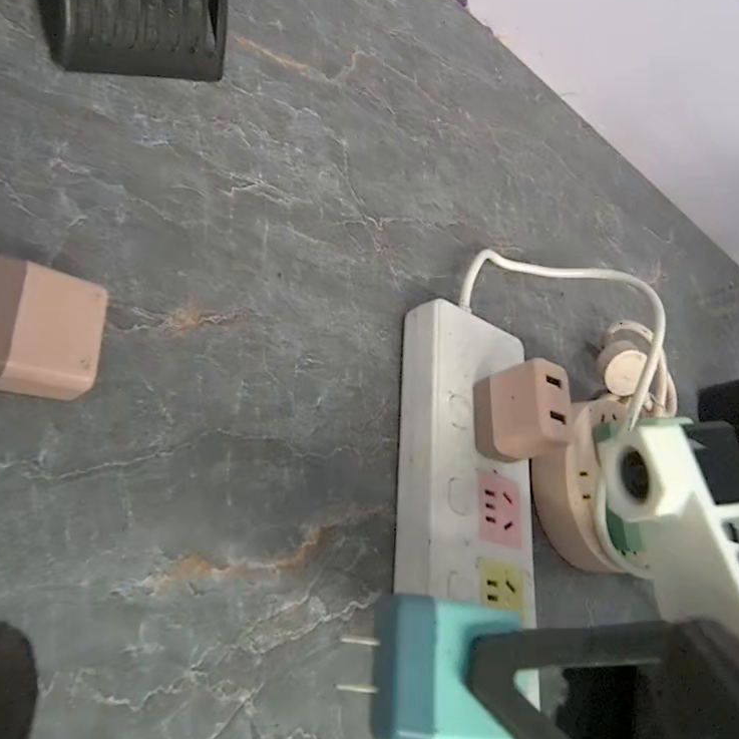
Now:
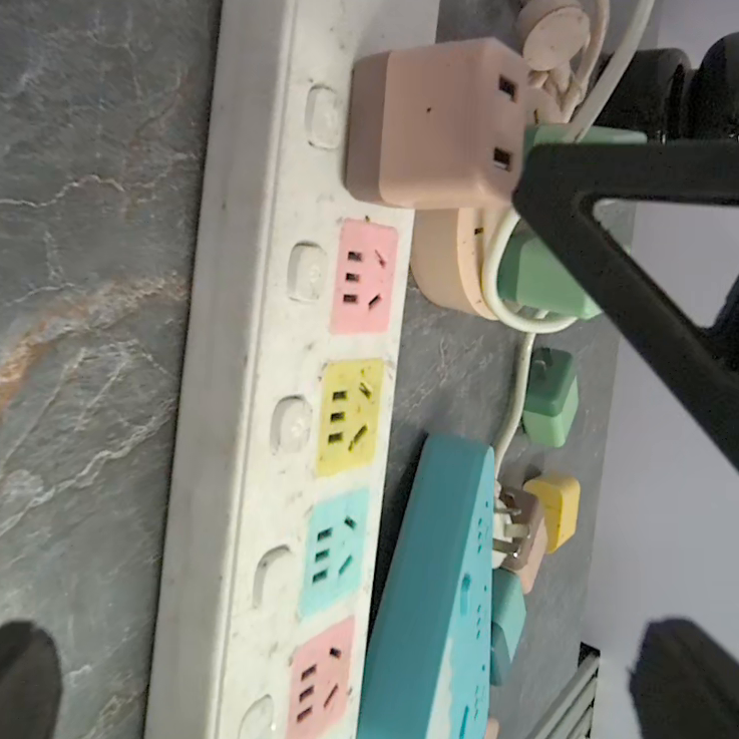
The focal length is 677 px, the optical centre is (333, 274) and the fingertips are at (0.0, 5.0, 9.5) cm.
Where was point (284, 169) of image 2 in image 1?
[439, 438]
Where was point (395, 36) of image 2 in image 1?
[496, 368]
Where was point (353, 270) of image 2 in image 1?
[490, 502]
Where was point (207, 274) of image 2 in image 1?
[403, 503]
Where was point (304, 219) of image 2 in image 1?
[454, 465]
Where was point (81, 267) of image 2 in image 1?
[342, 491]
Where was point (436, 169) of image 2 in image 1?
[522, 428]
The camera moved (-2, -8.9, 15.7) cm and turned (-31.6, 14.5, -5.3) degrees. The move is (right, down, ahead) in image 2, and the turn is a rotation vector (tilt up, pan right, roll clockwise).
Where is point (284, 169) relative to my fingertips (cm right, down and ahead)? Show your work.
Same point in image 1: (439, 438)
Lens distortion: small, but non-square pixels can throw off triangulation
Depth ≈ 17.8 cm
Right of the camera ≈ -1.3 cm
Down from the camera ≈ -2.6 cm
From the fingertips = (right, down, depth) − fingertips = (-1.3, -2.6, 17.8) − (0.0, 5.0, 9.5) = (-1.3, -7.6, 8.3) cm
Would the fingertips close on that exact spot? no
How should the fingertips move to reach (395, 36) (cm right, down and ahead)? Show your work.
Same point in image 1: (496, 368)
Lens distortion: small
Corrected for the turn = (496, 368) rotated by (31.6, -14.5, 5.3) degrees = (332, -14)
Disparity in x = 332 − 395 = -63 px
Pixels from centre = 332 − 333 = -1 px
Depth = (focal length × move right − pixels from centre × move ahead) ÷ disparity = (677 × (-2) − (-1) × 15.7) ÷ (-63) = (-1354 − (-15.7)) ÷ (-63) = -1338.3 ÷ (-63) = 21.2 cm
Right of the camera ≈ 1.9 cm
Down from the camera ≈ -7.0 cm
From the fingertips = (right, down, depth) − fingertips = (1.9, -7.0, 21.2) − (0.0, 5.0, 9.5) = (1.9, -12.0, 11.7) cm
Would the fingertips close on that exact spot? no
